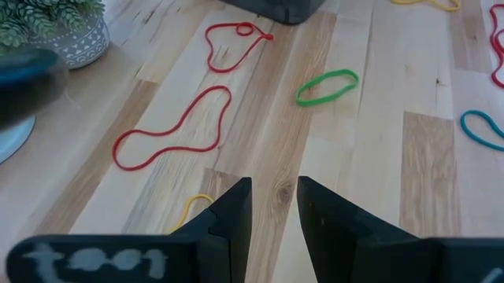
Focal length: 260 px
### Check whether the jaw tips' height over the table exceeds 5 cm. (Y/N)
Y

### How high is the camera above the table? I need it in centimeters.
The camera is at 21.6 cm.

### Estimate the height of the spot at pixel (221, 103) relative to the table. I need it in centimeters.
It's 0.0 cm up.

